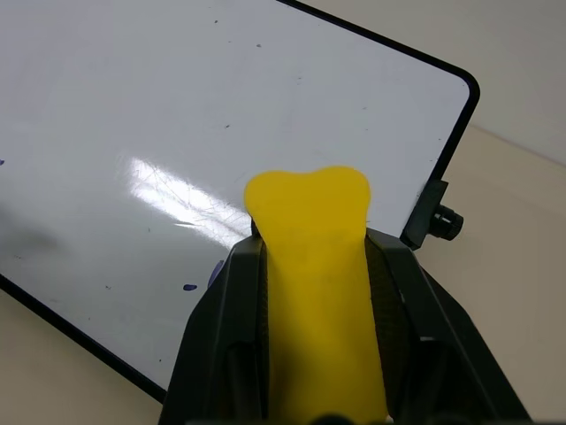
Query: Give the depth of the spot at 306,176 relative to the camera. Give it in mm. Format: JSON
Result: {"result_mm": 105}
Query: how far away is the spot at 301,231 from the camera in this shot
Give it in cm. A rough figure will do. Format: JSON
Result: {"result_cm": 10}
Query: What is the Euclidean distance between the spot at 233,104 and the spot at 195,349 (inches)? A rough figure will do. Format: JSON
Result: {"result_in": 5}
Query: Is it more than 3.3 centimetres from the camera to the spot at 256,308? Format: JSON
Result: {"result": true}
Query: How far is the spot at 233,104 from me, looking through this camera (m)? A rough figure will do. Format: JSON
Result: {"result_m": 0.17}
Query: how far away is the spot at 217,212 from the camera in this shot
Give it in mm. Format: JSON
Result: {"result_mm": 152}
